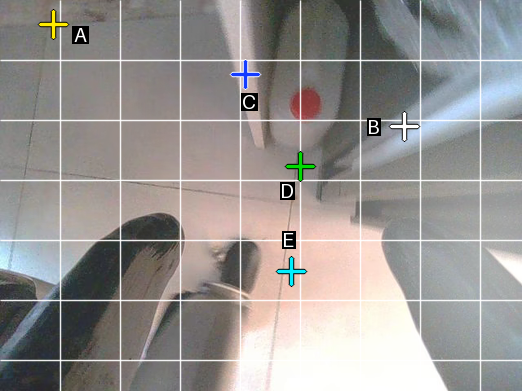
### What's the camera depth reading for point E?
About 65.3 cm.

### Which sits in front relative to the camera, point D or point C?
Point C.

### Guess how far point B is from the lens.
About 22.3 cm.

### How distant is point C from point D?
About 36.0 cm.

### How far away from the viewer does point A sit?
About 72.3 cm.

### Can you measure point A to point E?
About 74.8 cm.

